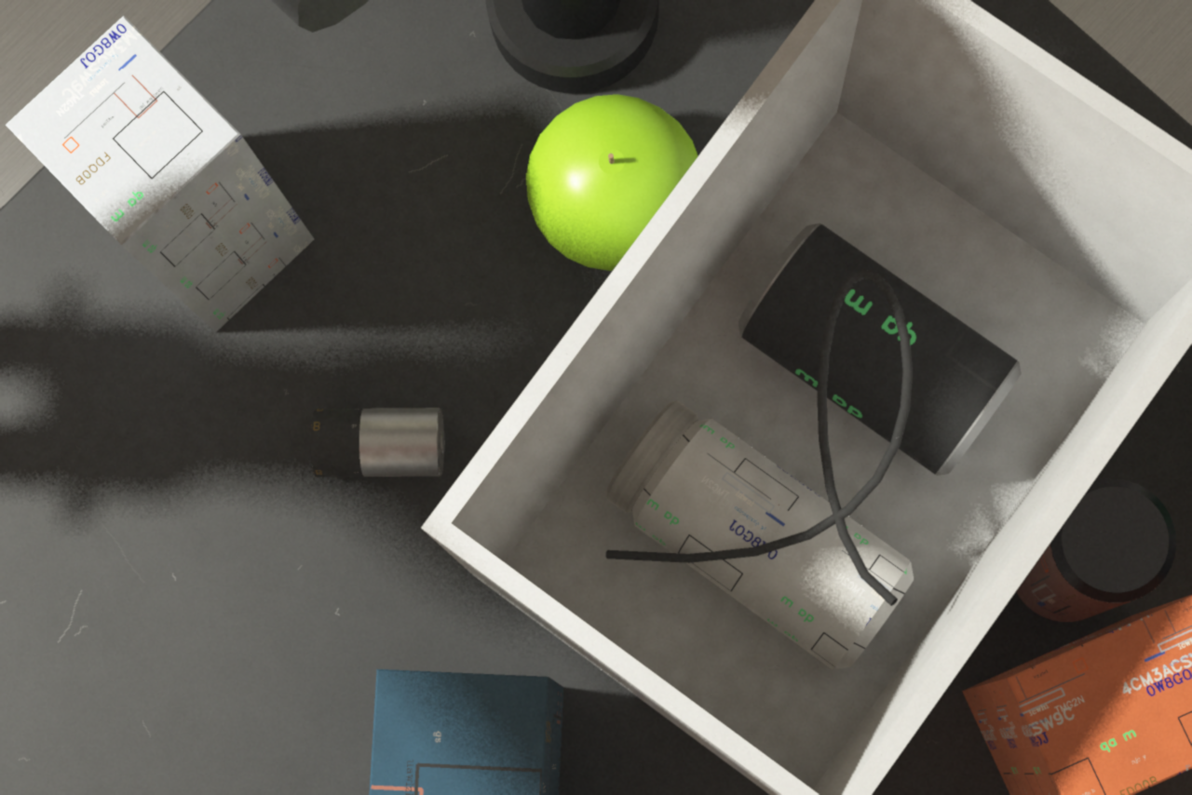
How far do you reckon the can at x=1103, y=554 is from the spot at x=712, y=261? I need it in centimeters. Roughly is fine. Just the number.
24
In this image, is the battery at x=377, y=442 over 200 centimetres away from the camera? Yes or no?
no
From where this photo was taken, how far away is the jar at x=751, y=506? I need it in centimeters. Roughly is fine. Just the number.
104
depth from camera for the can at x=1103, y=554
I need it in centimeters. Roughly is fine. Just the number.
96
